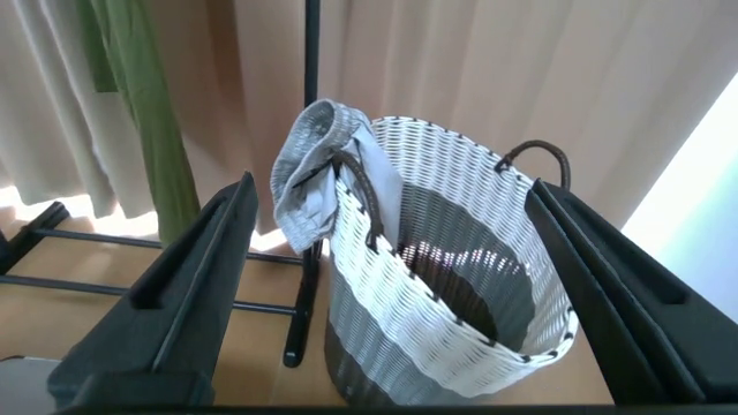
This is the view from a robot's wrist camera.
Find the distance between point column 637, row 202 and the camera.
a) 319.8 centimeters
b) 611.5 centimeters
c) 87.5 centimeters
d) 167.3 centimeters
c
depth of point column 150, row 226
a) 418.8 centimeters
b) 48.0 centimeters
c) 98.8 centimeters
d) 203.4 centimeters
c
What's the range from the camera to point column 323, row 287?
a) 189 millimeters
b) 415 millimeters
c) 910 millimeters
c
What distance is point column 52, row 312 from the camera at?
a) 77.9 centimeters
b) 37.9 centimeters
a
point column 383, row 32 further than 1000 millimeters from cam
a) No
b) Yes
a
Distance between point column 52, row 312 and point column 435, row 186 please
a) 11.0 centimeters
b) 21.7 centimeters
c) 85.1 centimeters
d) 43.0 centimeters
c
